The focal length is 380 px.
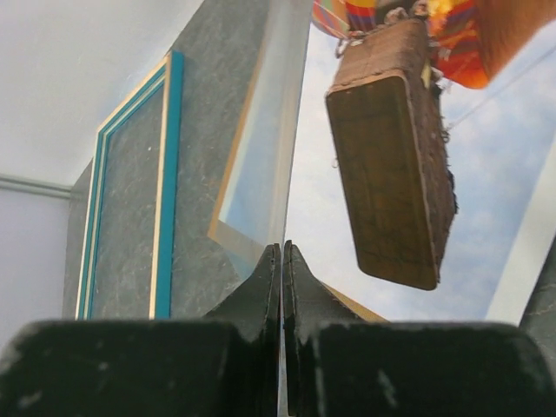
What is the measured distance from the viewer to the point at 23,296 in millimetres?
873

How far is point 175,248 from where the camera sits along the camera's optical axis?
491mm

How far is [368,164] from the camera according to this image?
10.87 inches

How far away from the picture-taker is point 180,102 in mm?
550

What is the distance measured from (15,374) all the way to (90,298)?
0.763 metres

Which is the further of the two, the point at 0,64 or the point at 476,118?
the point at 0,64

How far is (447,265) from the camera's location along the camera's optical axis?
0.721ft

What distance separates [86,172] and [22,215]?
0.694 feet

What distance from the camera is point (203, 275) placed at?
42.9cm

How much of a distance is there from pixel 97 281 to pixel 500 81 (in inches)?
27.56

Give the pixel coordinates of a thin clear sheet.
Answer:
(262, 129)

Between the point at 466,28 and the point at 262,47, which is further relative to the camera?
the point at 262,47

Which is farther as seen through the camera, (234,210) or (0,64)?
(0,64)

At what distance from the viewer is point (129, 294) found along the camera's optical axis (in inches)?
22.78

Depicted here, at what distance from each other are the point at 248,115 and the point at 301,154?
0.105m

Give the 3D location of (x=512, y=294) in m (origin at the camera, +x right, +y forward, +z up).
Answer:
(0.122, 0.191, -0.045)

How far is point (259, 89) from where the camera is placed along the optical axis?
39.9 cm

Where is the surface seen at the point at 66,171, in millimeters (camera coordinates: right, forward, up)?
(-532, 954, 93)
